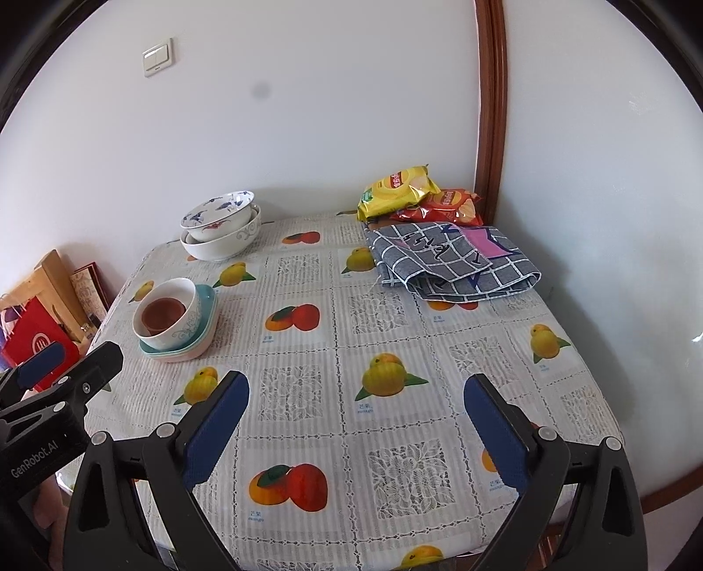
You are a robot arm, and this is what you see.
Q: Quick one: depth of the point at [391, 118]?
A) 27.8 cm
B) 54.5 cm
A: B
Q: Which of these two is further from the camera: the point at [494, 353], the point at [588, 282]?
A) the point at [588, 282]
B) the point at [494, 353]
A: A
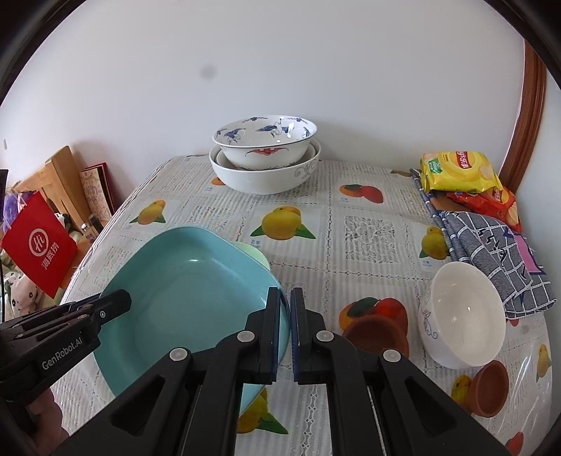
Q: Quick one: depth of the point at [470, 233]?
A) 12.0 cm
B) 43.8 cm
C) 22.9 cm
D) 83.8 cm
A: C
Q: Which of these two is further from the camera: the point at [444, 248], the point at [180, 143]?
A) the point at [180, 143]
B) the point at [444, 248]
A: A
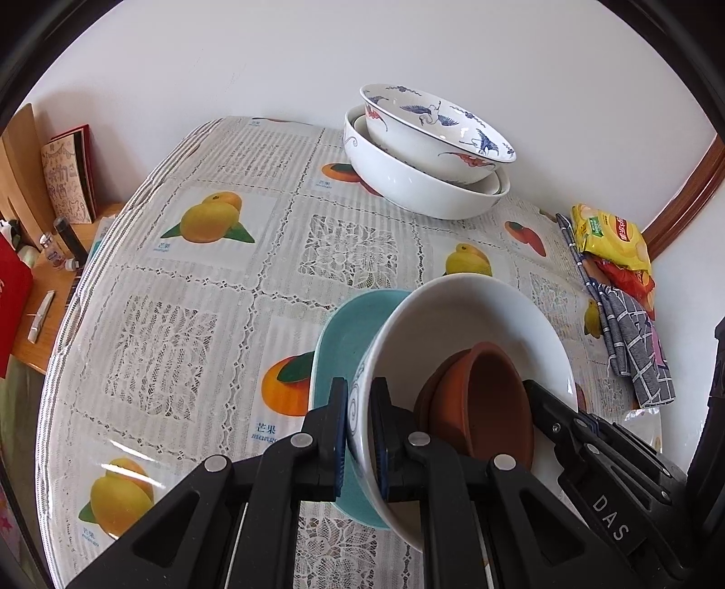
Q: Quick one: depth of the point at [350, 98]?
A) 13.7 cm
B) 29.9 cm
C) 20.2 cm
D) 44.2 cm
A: B
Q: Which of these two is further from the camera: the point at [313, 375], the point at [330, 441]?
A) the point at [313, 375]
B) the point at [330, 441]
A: A
